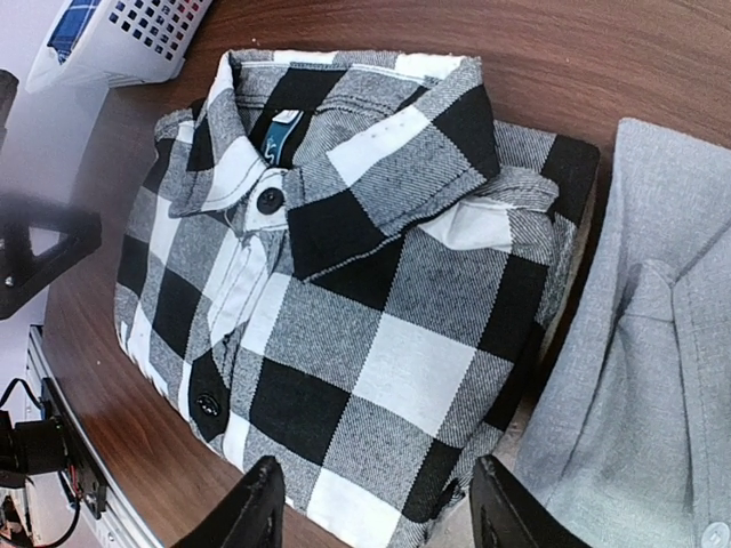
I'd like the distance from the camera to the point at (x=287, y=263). Close to 6.0 in.
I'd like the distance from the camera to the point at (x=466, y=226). Close to 5.0 in.
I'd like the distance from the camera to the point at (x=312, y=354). Close to 5.7 in.
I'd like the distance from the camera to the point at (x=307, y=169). Close to 5.8 in.
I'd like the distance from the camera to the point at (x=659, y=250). Close to 4.4 in.
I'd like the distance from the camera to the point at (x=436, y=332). Close to 5.4 in.
